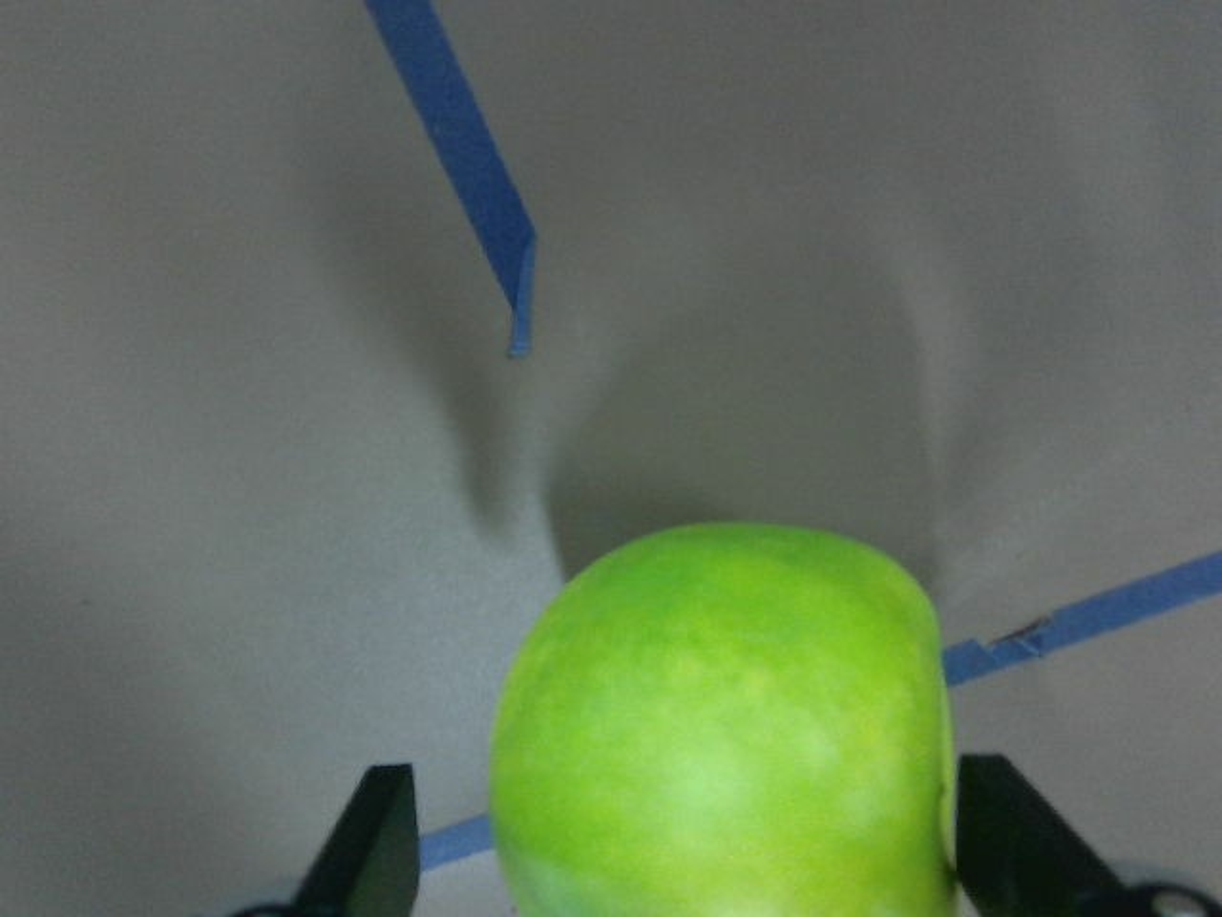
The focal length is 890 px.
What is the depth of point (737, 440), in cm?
17.1
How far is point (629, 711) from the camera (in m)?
0.12
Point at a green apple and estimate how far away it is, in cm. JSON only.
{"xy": [722, 726], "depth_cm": 11.8}
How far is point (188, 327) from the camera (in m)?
0.17
